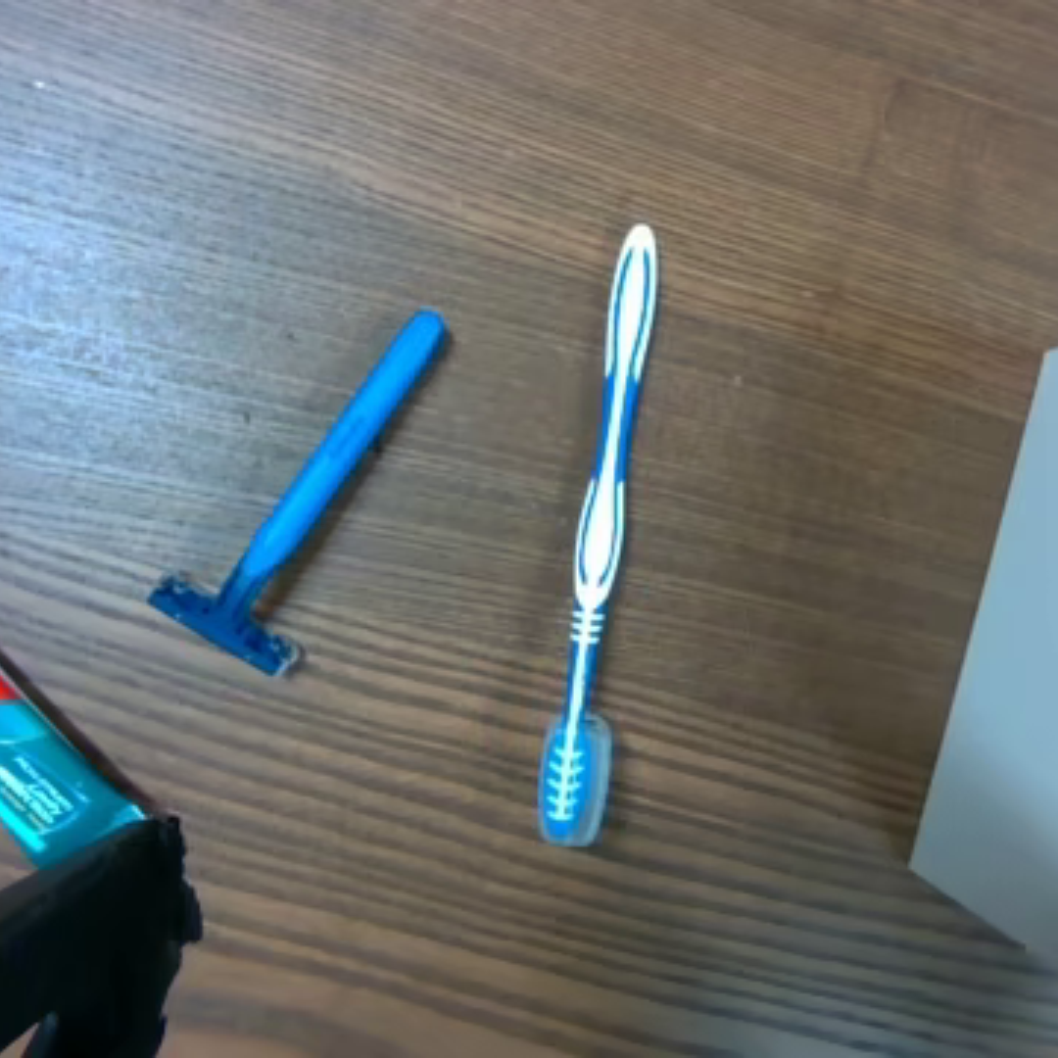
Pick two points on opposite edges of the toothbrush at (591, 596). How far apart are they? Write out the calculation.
Physical size: about 18.4 cm
Edges: (567, 845), (628, 231)
Apparent size = sqrt((628 - 567)^2 + (845 - 231)^2) = 617 px
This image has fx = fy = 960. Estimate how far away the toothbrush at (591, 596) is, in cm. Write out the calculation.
Depth = focal length * physical size / apparent size = 960 * 18.4 / 617 = 28.6 cm
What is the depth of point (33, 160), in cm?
26.7
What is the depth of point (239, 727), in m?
0.274
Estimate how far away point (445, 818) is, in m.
0.285
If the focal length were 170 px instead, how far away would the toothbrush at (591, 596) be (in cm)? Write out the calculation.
Depth = focal length * physical size / apparent size = 170 * 18.4 / 617 = 5.1 cm
